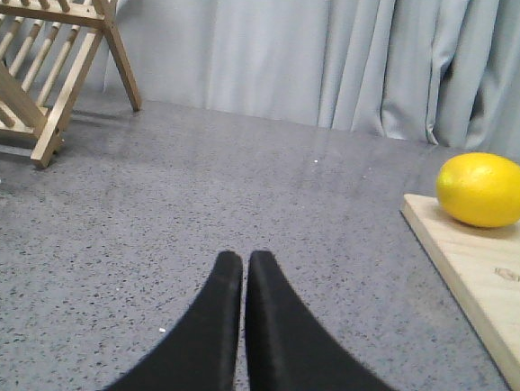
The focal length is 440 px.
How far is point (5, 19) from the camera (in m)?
0.521
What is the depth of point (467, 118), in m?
0.736
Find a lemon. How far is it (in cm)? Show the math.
Pixel: (484, 190)
Edge pixels: (484, 153), (484, 226)
Size in pixels = 226 − 153 = 73 px
Actual size ≈ 6.2 cm
Distance = focal length × actual size ÷ size in pixels = 440 × 6.2 ÷ 73 = 37.4 cm
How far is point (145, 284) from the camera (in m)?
0.275
